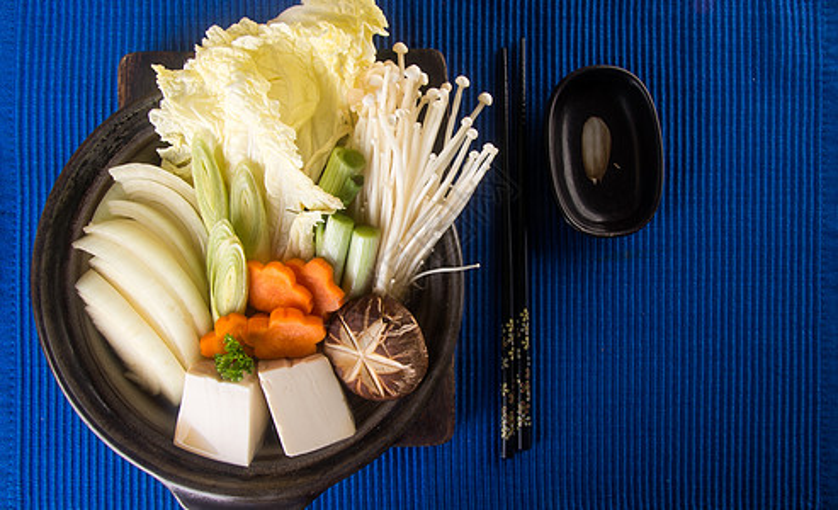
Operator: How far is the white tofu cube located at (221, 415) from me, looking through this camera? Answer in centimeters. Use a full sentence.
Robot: From the viewpoint of this photo, the white tofu cube located at (221, 415) is 37.0 cm away.
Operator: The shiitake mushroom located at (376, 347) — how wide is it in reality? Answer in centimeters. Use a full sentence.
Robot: In reality, the shiitake mushroom located at (376, 347) is 5.2 cm wide.
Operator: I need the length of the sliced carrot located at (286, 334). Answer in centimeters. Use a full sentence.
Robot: The actual length of the sliced carrot located at (286, 334) is close to 3.6 cm.
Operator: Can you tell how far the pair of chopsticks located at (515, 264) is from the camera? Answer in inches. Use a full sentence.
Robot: The pair of chopsticks located at (515, 264) appears at a camera distance of 17.8 in.
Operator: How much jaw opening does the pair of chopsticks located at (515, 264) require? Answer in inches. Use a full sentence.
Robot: The estimated width of the pair of chopsticks located at (515, 264) is 0.5 in.
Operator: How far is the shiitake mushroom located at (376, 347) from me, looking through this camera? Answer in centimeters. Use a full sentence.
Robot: The shiitake mushroom located at (376, 347) sits 37.3 cm from the camera.
